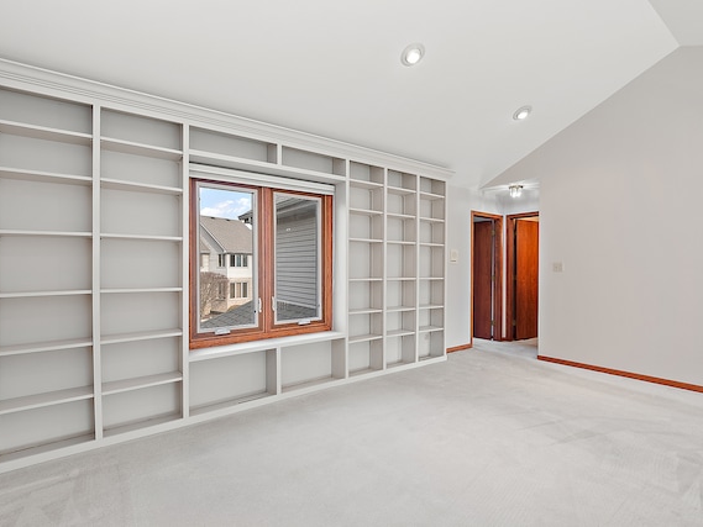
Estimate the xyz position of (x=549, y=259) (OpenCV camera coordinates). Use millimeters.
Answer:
(2489, -46, 5067)

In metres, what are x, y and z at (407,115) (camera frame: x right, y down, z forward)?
(0.53, -1.43, 3.85)

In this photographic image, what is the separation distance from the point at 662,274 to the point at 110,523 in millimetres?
5012

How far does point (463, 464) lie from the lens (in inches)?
97.0

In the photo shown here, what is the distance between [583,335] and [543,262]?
0.99 m

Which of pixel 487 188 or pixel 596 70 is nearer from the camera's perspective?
pixel 596 70

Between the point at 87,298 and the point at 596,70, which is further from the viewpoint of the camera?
the point at 596,70

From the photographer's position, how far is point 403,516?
1.96m

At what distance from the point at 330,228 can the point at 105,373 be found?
2.37 meters

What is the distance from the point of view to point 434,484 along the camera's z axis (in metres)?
2.24

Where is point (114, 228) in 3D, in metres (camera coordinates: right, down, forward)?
(-1.75, -0.25, 2.93)

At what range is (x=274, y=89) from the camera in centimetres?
313

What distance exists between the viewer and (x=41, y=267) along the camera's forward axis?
2634 millimetres

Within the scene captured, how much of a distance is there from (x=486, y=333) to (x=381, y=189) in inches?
135

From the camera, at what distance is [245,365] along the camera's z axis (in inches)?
143

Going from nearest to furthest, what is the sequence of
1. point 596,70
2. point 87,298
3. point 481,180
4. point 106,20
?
1. point 106,20
2. point 87,298
3. point 596,70
4. point 481,180

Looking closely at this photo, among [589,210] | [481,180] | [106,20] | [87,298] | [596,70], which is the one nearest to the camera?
[106,20]

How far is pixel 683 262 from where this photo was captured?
399cm

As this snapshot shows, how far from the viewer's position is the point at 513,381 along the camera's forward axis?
4.20 m

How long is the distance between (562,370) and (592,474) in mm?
2543

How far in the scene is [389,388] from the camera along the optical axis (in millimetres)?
3983

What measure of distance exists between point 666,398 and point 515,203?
134 inches

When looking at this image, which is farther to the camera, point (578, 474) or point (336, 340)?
point (336, 340)
